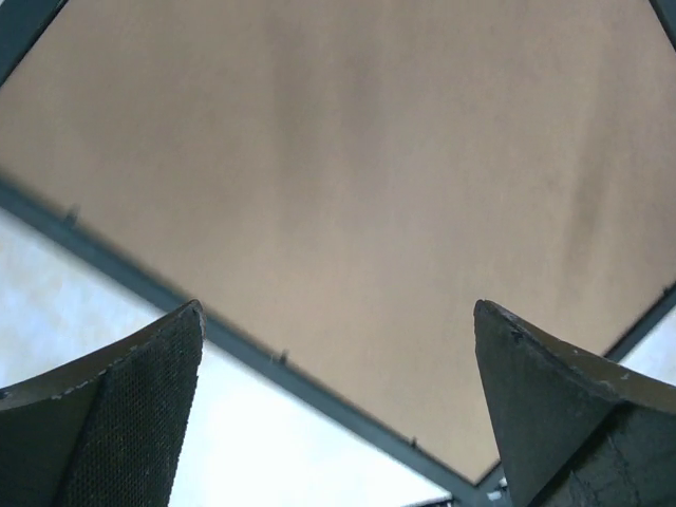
What's the camera-distance offset of point <565, 308> beyond point <194, 45>? (in mm)
111 millimetres
Farther one, point <330, 446> or point <542, 108>?
point <330, 446>
How far back is point <617, 331> relative to point <473, 195>, as seen by the camera? (in mm)
76 millimetres
What's the camera's distance to point <440, 55>? (in mm)
251 millimetres
distance from point <565, 308> to point <194, 45>? (in mm)
299 millimetres
Compute the norm of the vector from point <440, 55> to point <473, 195>. (in mm)
85 millimetres
